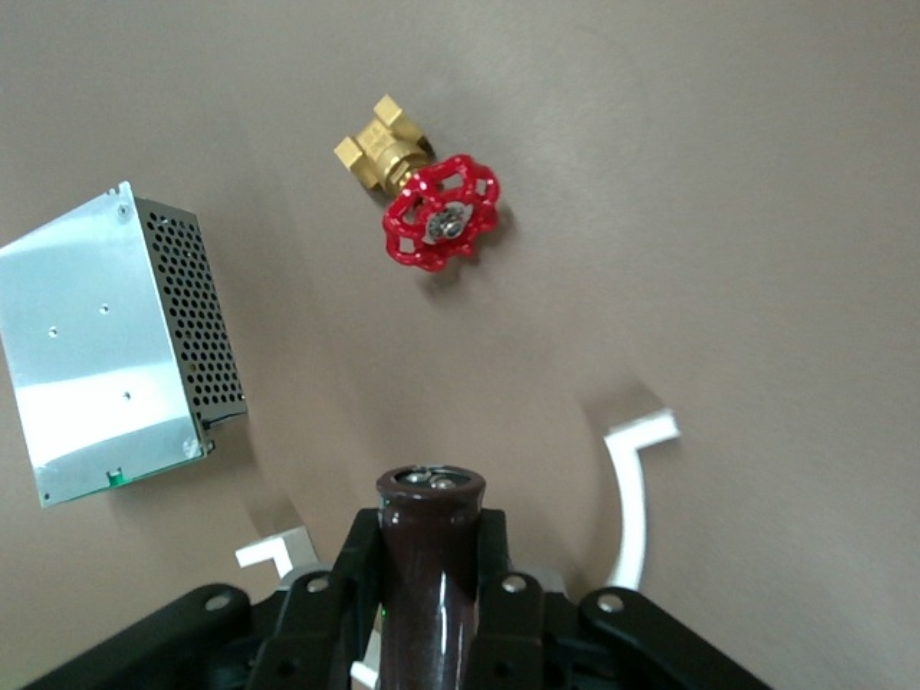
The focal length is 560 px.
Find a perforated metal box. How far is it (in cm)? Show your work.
Location: (117, 344)
Edge pixels: (78, 208), (149, 473)
Span in the image = √((149 - 78)² + (473 - 208)²) = 274 px
True span ≈ 12.8 cm
Depth = focal length · true span / span in the image = 560 · 12.8 / 274 = 26.2 cm
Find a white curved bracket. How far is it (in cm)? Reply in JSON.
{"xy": [643, 431], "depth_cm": 20.5}
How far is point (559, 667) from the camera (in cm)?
10.7
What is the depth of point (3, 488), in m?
0.318
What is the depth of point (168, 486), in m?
0.288
